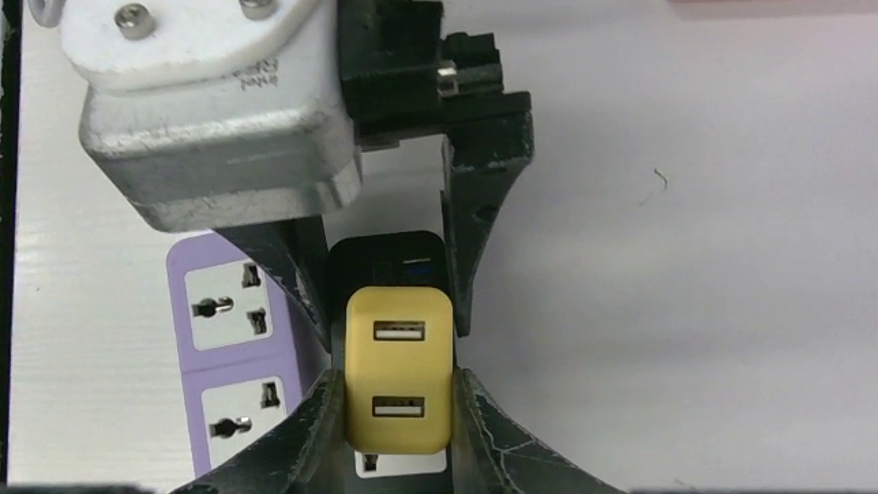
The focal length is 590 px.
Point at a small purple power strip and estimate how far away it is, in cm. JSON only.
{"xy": [250, 352], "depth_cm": 23.7}
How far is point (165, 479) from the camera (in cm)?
26.4
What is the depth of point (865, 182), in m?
0.255
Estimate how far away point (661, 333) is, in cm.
25.5
